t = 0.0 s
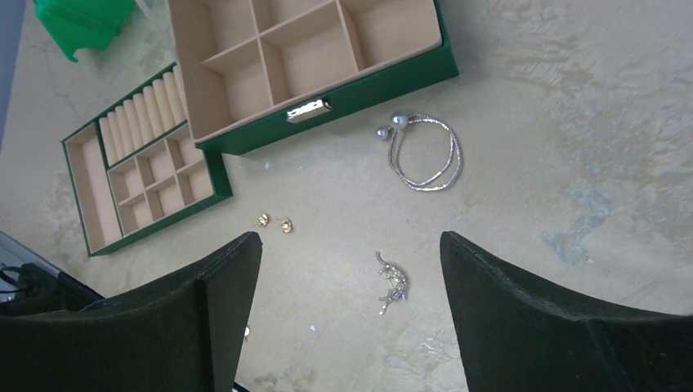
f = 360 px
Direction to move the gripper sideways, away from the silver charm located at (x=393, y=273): left.
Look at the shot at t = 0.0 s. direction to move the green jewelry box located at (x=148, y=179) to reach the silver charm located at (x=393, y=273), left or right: right
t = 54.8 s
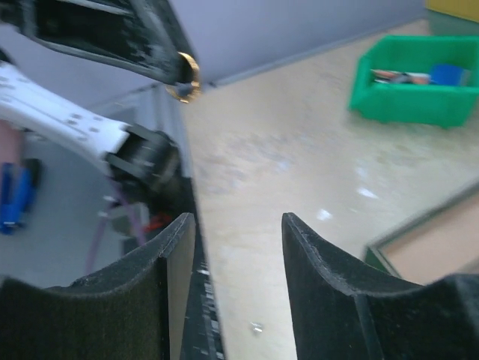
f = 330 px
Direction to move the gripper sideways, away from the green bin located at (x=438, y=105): left.
